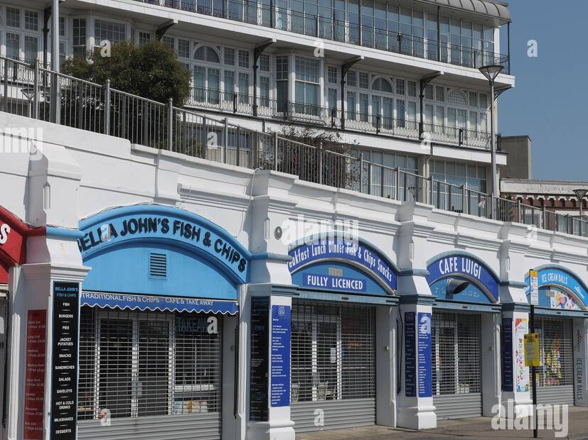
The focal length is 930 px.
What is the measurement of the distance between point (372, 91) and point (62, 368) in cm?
3545

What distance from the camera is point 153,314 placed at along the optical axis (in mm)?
18764

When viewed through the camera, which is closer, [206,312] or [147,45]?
[206,312]

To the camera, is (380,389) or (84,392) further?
(380,389)

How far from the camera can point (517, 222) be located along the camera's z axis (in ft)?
98.4

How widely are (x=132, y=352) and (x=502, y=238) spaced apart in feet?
48.0

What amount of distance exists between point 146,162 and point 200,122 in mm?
3154

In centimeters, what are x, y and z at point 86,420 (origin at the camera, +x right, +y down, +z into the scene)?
(-384, 372, 1723)

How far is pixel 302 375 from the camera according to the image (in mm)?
22249

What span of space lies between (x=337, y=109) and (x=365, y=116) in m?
1.95

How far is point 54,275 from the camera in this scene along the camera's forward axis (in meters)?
15.5

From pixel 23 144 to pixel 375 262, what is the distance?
1066 cm

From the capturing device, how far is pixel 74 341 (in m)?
15.7

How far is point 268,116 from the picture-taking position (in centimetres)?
4454

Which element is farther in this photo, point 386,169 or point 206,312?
point 386,169

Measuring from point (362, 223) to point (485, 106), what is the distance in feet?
104

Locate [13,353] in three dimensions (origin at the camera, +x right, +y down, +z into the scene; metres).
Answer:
(-4.62, 2.20, 15.46)

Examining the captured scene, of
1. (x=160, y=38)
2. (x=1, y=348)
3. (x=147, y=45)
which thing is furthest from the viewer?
(x=160, y=38)

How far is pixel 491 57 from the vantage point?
52.2 meters

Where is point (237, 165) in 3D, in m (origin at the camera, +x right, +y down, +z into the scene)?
(-1.24, -1.19, 20.71)

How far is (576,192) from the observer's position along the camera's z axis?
4871cm

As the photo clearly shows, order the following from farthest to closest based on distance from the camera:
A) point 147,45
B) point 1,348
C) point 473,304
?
point 147,45 > point 473,304 > point 1,348

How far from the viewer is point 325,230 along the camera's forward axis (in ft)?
73.5
